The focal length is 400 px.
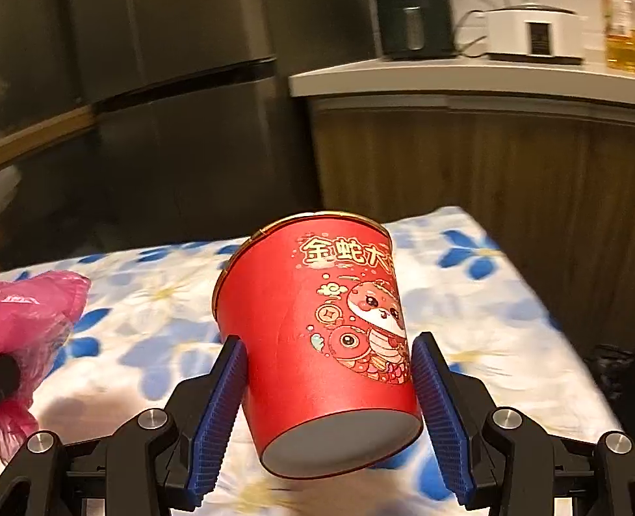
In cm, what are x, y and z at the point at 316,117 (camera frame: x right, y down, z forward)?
(-0.4, -32.2, 87.1)

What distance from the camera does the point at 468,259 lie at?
1.261 feet

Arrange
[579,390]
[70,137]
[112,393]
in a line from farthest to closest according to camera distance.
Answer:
[70,137], [112,393], [579,390]

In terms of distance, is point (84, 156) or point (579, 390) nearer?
point (579, 390)

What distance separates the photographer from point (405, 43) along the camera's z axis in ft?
3.008

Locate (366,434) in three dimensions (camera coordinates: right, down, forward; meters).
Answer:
(0.015, 0.053, 0.110)

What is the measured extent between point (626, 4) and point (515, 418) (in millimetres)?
1129

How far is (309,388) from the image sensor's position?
4.11 inches

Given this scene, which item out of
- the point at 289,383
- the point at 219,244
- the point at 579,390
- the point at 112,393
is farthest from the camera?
the point at 219,244

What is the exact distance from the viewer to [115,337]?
1.053ft

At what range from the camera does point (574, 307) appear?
780mm

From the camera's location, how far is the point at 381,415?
4.05 inches

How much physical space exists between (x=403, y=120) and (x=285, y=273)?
729 mm

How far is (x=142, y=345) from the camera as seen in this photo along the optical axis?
0.309 meters

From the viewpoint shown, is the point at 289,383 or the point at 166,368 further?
the point at 166,368

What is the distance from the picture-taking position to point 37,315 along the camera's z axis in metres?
0.128

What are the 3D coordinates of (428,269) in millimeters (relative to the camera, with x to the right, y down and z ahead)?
(110, 11, 384)

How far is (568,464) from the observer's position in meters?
0.063

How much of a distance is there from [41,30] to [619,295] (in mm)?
1842

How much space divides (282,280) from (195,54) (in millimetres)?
830

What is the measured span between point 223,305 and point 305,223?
0.146 ft

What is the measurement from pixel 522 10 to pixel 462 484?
100.4 cm

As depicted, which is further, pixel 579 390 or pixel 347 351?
pixel 579 390
